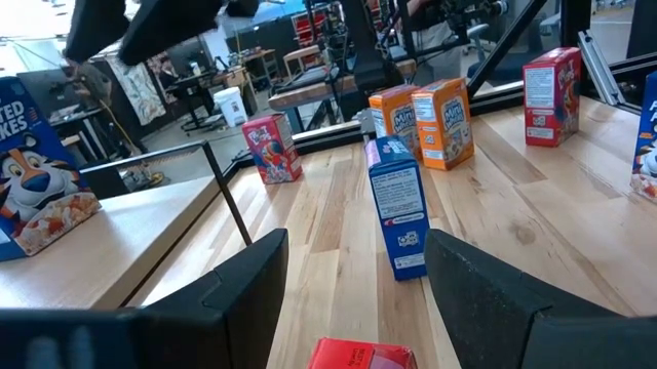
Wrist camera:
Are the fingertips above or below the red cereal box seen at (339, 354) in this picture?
In the picture, the fingertips are above the red cereal box seen at (339, 354).
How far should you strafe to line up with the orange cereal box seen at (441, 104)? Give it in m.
About 0.146 metres right.
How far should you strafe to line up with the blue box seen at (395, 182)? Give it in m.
About 0.044 metres right.
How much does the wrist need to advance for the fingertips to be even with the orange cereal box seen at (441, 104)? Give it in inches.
Around 15.2 inches to go.
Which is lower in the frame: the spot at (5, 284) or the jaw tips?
The spot at (5, 284) is lower in the frame.
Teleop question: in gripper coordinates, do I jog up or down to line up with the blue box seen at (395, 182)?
Go down.
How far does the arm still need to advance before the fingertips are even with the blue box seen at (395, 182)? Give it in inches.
About 6.6 inches.
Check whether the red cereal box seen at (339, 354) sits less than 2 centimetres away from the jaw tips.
no
